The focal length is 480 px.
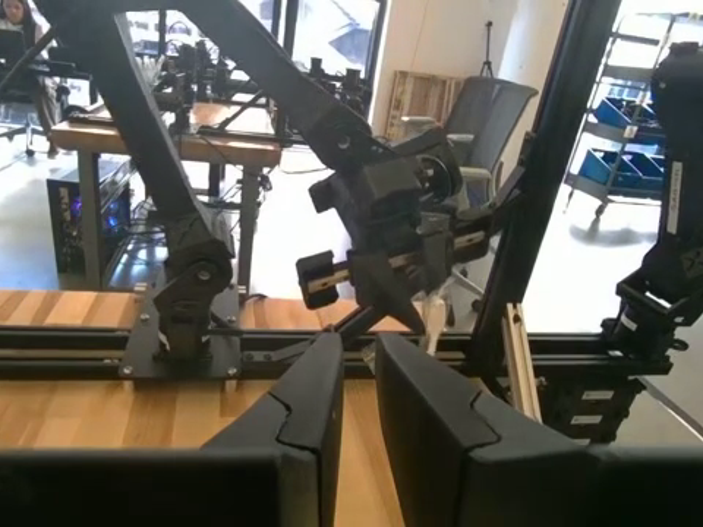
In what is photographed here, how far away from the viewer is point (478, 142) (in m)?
2.521

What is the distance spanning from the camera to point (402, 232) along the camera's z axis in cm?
42.5

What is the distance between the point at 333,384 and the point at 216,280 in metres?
0.412

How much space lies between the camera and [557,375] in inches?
24.38

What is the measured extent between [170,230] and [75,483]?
44.8 centimetres

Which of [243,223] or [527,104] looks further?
[527,104]

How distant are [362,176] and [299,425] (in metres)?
0.370

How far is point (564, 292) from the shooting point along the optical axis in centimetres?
288.6

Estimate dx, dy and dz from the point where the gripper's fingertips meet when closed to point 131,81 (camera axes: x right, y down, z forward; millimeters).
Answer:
(-188, -174, 276)

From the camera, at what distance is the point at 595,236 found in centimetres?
397.2

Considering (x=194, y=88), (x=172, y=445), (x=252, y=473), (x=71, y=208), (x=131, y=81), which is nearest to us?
(x=252, y=473)

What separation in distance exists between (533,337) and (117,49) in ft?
1.946

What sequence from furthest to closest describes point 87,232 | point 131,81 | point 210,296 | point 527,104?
1. point 527,104
2. point 87,232
3. point 210,296
4. point 131,81

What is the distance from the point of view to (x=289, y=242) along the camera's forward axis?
9.549ft

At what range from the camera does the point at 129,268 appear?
2206 millimetres

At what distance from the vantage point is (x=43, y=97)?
3.356 m

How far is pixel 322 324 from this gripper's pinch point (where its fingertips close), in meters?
0.545

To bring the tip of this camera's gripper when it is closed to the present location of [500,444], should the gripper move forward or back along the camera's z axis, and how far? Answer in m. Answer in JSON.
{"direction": "back", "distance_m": 0.051}

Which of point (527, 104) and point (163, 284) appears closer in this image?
point (163, 284)

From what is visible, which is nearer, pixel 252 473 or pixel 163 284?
pixel 252 473

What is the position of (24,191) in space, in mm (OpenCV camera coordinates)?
(-2338, -519, 3214)

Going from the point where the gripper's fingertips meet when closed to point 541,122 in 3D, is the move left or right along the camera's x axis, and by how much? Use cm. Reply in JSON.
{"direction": "right", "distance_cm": 18.2}

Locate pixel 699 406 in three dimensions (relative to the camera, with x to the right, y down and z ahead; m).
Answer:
(1.508, 0.622, 2.141)

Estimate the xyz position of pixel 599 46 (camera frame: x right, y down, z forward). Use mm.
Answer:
(226, -199, 448)

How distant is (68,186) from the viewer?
210.3 cm

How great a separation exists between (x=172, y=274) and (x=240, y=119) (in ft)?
5.330

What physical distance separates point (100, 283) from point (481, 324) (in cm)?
171.9
